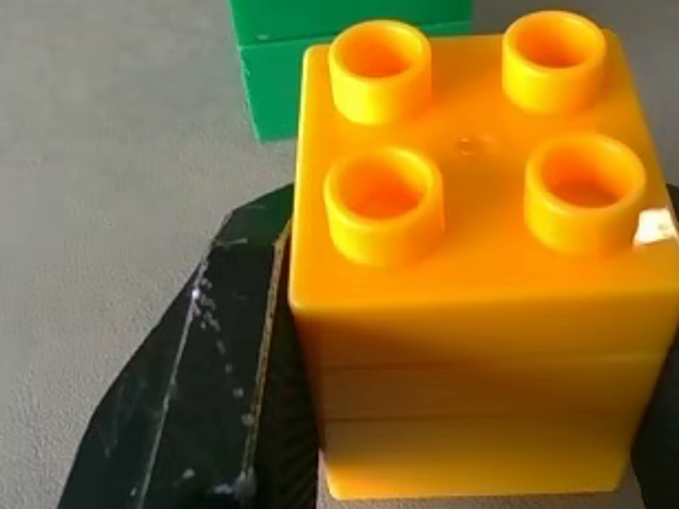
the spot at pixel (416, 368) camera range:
8 cm
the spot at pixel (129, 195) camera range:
12 cm
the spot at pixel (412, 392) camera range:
8 cm
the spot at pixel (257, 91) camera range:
12 cm
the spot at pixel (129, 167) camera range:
13 cm
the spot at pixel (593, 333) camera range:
7 cm
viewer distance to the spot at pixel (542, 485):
10 cm
